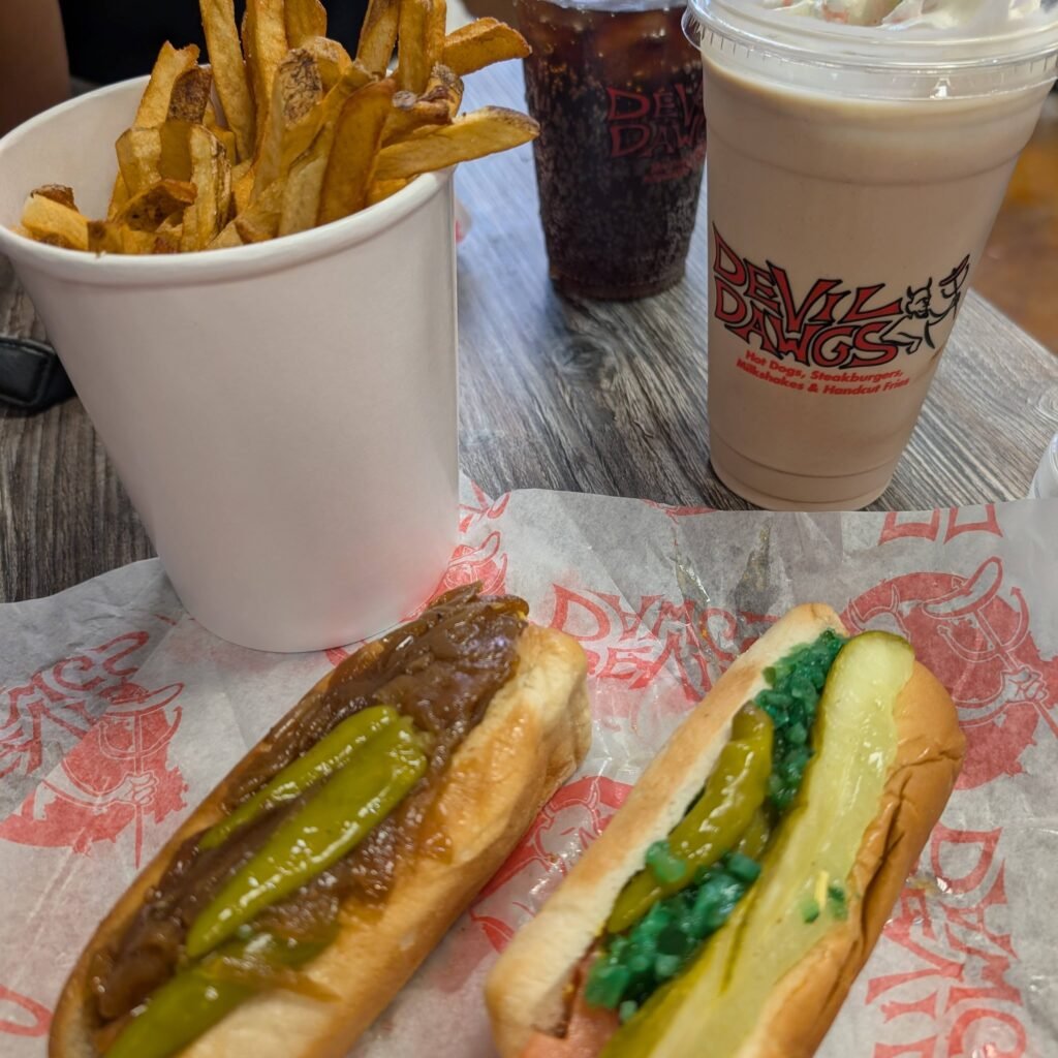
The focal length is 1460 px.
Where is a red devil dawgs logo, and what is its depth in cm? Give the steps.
Pixel: (828, 312)
Edge pixels: (713, 302), (953, 320)
Apparent size = √((953 − 713)² + (320 − 302)²) = 241 px
True size ≈ 6.5 cm
Depth = focal length × true size / apparent size = 1460 × 6.5 / 241 = 39.4 cm
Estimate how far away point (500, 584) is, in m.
0.423
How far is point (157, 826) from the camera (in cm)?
36.6
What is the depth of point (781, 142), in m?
0.366
